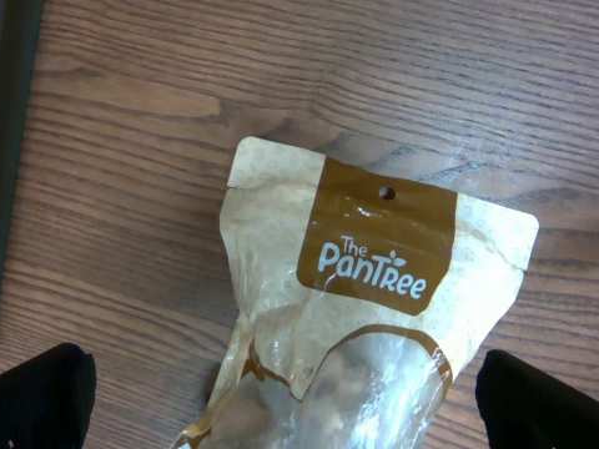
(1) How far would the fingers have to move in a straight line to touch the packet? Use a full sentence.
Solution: The distance separating the packet from the fingertips is 0.101m.
